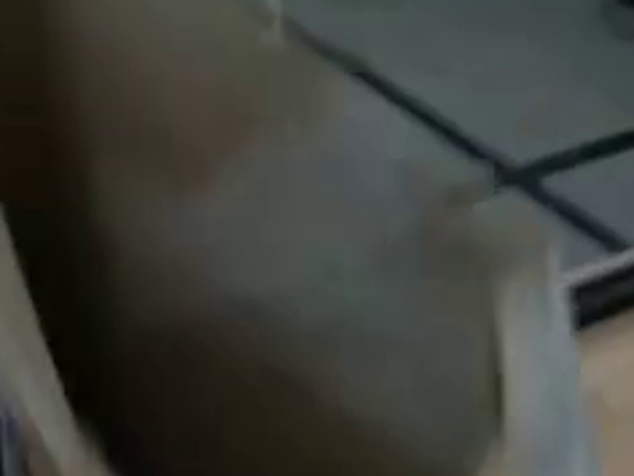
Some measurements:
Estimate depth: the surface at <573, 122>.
Around 2.641 metres.

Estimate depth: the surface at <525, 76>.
Around 2.848 metres.

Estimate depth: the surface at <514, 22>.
Around 3.196 metres.

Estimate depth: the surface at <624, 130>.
Around 2.615 metres.

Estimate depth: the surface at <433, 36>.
Around 3.055 metres.

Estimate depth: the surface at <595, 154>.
Around 2.495 metres.

